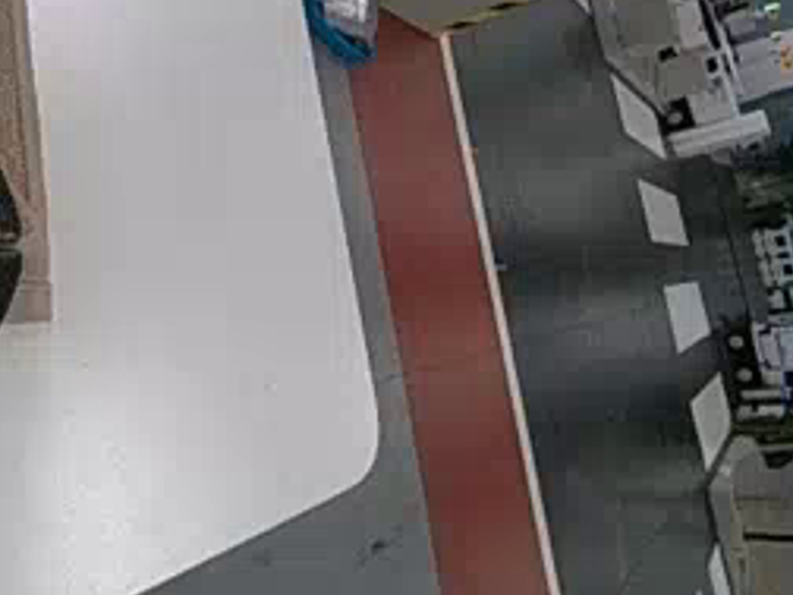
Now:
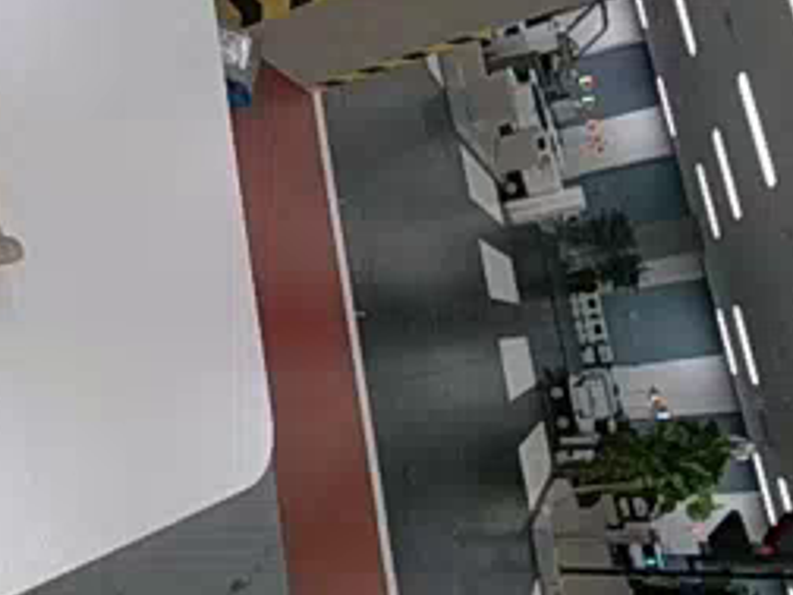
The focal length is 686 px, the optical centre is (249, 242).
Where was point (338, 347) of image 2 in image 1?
[478, 304]
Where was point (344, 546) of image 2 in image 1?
[492, 507]
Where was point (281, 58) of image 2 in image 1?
[401, 6]
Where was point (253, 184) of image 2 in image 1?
[379, 140]
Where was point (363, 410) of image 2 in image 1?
[508, 368]
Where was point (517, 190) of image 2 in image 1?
[683, 120]
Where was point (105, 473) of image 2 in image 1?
[194, 484]
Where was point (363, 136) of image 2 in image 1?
[498, 78]
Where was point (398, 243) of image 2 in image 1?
[542, 190]
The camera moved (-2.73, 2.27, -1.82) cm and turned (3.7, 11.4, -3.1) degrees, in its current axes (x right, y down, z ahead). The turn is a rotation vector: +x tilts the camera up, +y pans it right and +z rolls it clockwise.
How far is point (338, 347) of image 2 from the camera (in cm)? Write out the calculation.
In image 1: (478, 304)
Lens distortion: small
Corrected for the turn = (478, 304) rotated by (-3.7, -11.4, 3.1) degrees = (331, 354)
Disparity in x = 331 - 338 = -7 px, too small to triangulate
Depth by eye ~ 279.8 cm
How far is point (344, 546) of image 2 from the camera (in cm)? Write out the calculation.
In image 1: (492, 507)
Lens distortion: small
Corrected for the turn = (492, 507) rotated by (-3.7, -11.4, 3.1) degrees = (336, 554)
Disparity in x = 336 - 344 = -8 px, too small to triangulate
Depth by eye ~ 247.9 cm
